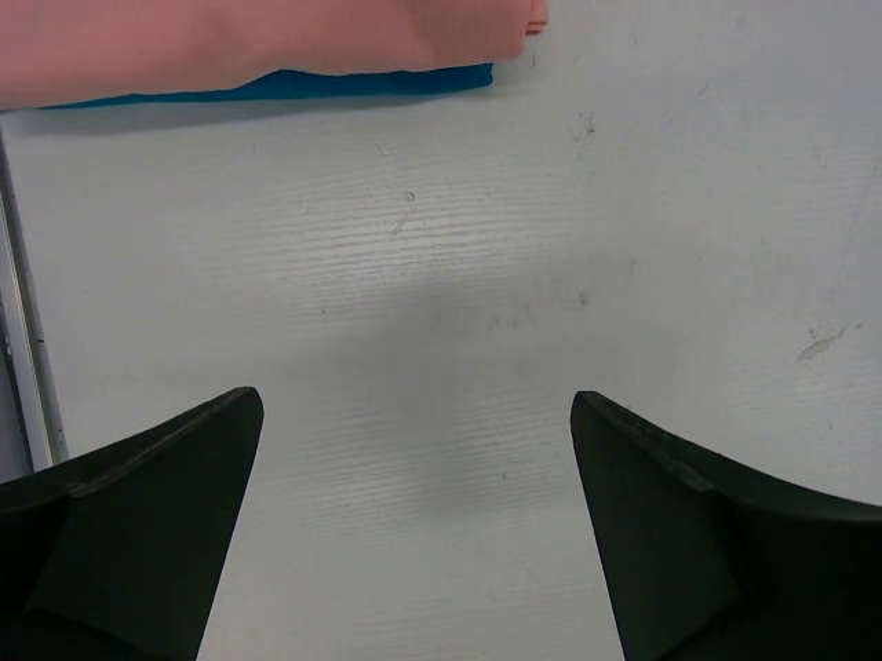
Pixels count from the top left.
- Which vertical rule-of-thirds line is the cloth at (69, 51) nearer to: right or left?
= left
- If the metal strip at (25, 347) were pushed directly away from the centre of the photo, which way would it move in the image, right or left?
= left
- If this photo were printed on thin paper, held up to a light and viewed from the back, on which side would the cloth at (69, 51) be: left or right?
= right
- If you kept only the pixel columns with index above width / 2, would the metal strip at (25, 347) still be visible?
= no
